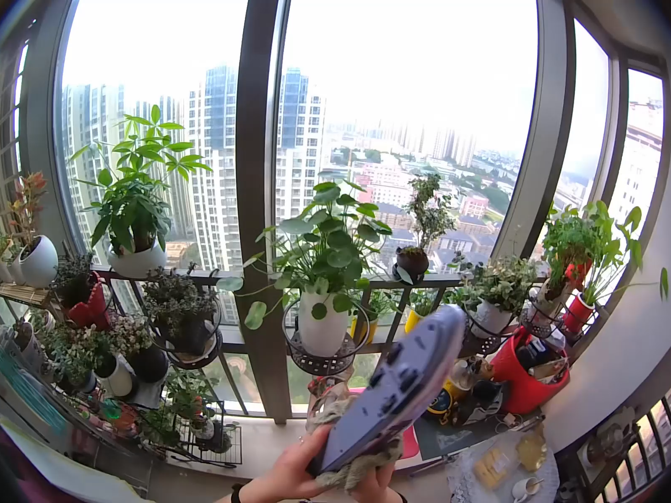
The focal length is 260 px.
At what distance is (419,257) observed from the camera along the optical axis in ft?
2.259

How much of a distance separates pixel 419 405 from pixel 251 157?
515 millimetres

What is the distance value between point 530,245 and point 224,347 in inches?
45.83

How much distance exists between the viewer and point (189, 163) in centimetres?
52.9

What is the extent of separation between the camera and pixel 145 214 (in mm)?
481

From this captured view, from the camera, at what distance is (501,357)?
0.947m

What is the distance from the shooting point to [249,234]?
22.84 inches

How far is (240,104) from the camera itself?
43.6 centimetres

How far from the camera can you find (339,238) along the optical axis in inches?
15.78

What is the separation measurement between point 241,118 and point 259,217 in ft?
0.745

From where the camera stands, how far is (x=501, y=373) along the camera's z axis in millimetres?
883

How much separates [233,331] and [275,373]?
0.867 ft

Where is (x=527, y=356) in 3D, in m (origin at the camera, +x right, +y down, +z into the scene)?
(0.809, 0.441, 0.801)

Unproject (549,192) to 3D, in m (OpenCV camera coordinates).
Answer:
(0.729, -0.202, 0.639)

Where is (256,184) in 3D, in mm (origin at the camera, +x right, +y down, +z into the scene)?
(-171, -145, 528)

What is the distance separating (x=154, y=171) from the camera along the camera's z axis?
0.560m
